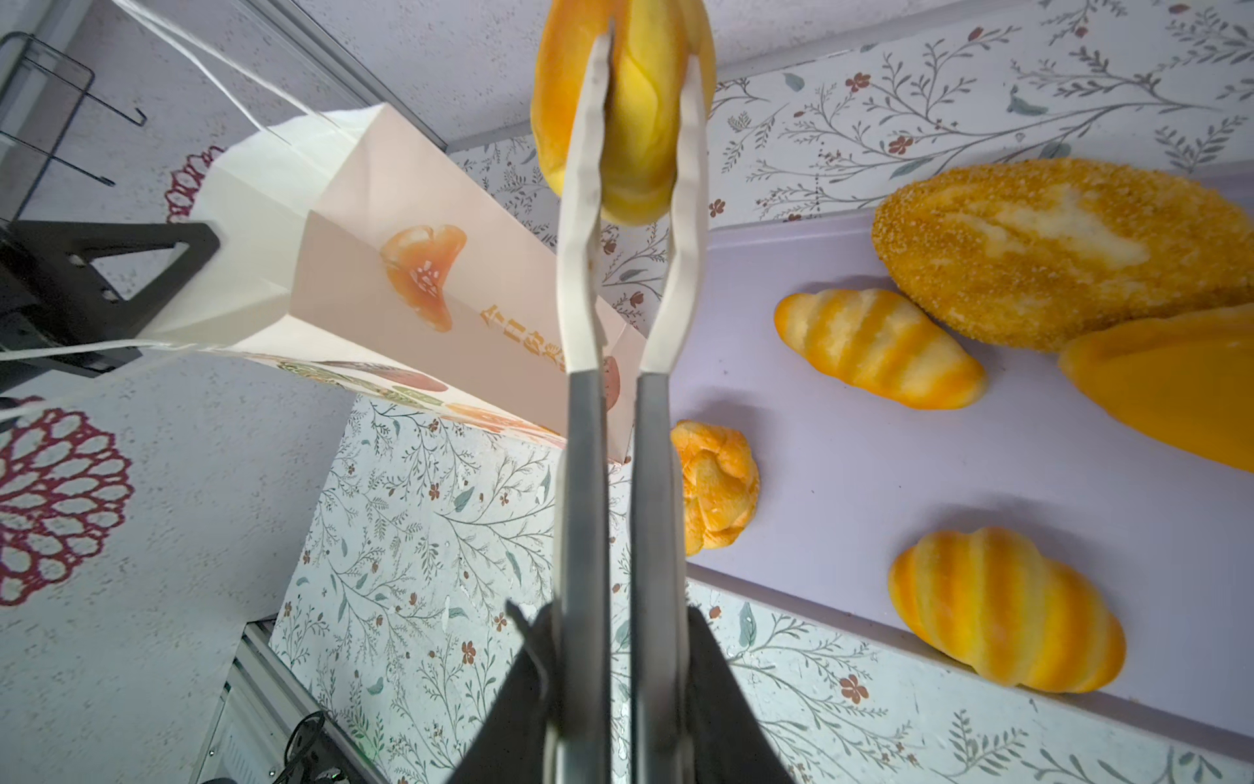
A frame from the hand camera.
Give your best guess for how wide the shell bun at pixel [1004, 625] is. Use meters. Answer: 0.062 m
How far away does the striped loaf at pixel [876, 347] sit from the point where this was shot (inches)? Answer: 10.8 in
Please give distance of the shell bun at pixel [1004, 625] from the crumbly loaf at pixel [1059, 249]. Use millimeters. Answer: 175 mm
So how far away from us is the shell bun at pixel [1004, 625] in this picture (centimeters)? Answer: 20.3 cm
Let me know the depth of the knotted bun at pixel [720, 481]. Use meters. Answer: 0.288 m
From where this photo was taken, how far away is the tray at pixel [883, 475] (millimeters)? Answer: 284 mm
